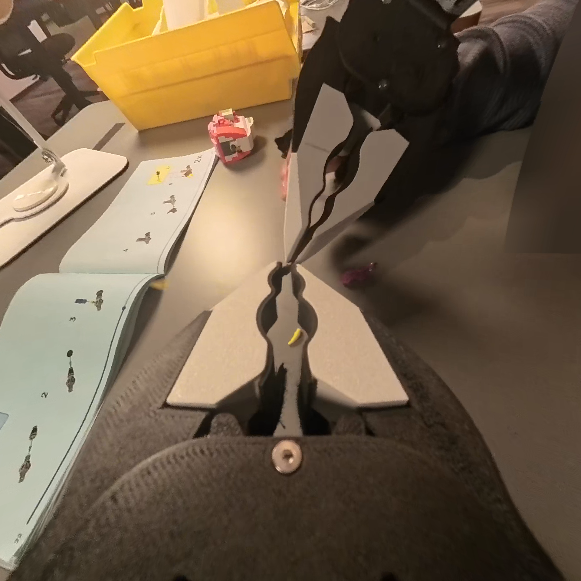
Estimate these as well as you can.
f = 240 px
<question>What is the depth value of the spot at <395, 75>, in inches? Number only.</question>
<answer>5.5</answer>
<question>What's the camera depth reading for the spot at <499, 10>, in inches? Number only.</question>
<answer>71.0</answer>
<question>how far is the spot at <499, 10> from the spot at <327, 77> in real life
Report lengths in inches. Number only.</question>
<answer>117.5</answer>
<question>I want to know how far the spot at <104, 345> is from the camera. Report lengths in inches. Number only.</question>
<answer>7.3</answer>
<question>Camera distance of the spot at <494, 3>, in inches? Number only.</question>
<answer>71.4</answer>
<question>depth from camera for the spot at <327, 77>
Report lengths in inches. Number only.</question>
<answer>5.4</answer>
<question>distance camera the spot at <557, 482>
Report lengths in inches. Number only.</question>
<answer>4.4</answer>
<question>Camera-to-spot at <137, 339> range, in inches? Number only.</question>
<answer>7.7</answer>
